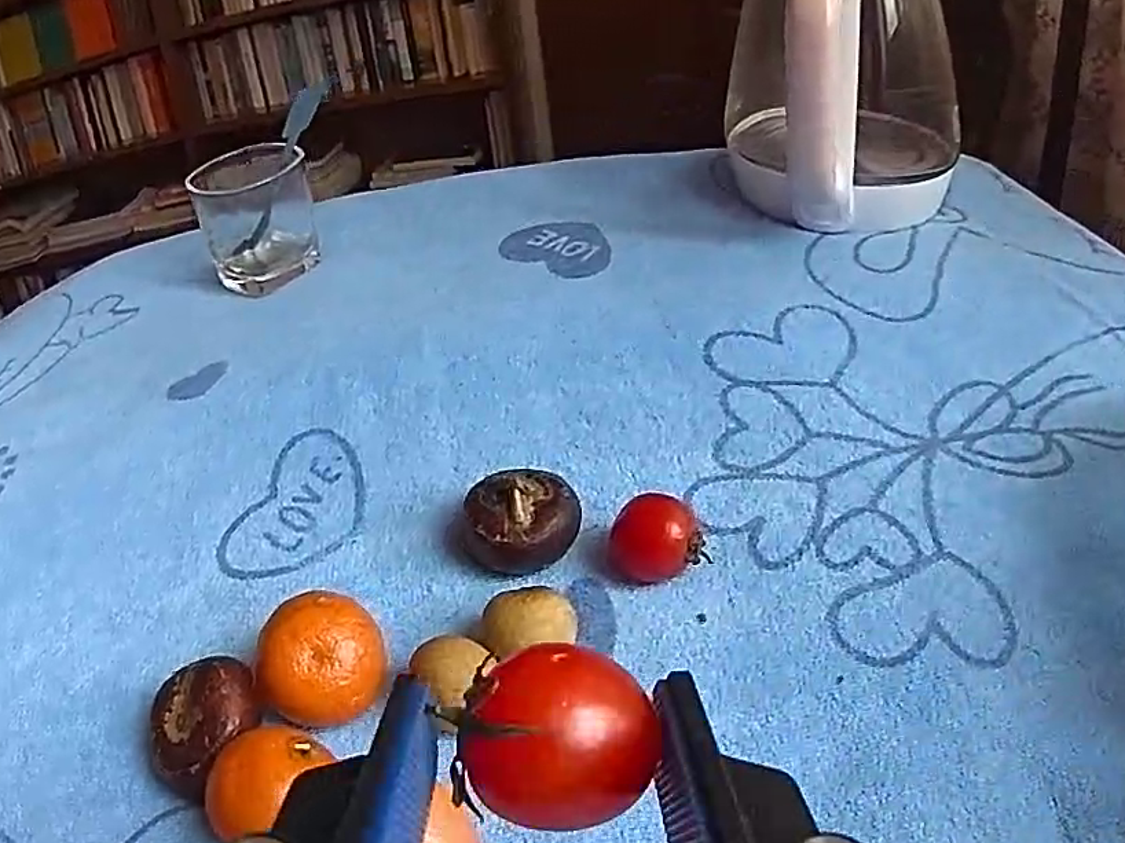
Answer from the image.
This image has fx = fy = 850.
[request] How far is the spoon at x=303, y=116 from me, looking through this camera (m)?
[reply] Roughly 0.425 meters
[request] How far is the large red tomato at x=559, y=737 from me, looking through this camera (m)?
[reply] Roughly 0.107 meters
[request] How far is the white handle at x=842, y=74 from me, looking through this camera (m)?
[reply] Roughly 0.404 meters
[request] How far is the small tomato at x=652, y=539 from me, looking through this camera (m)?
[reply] Roughly 0.266 meters
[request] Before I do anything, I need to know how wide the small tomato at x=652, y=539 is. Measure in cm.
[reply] Roughly 3.1 centimeters
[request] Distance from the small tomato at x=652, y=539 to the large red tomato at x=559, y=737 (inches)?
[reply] Roughly 6.5 inches
